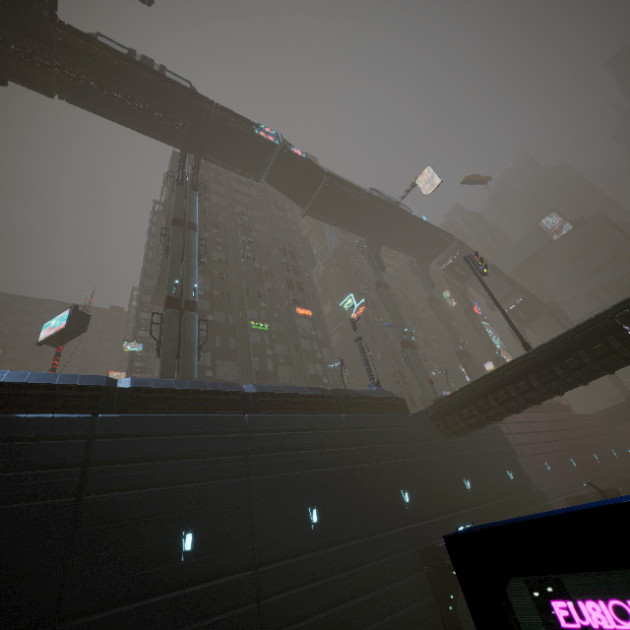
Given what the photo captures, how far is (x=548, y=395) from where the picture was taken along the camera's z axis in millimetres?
17531

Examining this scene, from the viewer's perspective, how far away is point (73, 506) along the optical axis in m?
10.3

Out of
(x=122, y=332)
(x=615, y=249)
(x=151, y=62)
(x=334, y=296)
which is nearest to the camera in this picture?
(x=151, y=62)

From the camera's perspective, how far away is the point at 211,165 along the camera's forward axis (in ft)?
162

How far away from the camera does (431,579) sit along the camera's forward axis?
15.0m

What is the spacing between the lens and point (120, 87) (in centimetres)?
2700

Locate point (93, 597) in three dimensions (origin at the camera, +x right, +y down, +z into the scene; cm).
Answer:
(-668, 848, 948)

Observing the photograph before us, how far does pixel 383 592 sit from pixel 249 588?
246 inches

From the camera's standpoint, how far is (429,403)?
31.2 meters

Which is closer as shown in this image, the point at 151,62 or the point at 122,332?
the point at 151,62

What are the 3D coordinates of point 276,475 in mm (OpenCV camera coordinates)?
(-1766, 7309, 14305)

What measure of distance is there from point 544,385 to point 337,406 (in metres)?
11.7

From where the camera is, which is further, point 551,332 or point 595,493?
point 551,332

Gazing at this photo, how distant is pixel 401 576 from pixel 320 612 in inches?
177

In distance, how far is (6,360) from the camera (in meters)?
60.4

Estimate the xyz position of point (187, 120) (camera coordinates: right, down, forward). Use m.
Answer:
(-12.10, -18.46, 29.91)

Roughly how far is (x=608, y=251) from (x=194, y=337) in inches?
3118

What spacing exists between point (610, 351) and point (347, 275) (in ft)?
121

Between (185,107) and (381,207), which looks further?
(381,207)

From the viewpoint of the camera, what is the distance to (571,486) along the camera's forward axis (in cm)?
2705

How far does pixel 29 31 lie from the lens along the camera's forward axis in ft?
77.7

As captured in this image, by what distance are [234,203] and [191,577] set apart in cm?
4154

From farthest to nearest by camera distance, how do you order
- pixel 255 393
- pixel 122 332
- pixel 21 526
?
pixel 122 332 → pixel 255 393 → pixel 21 526
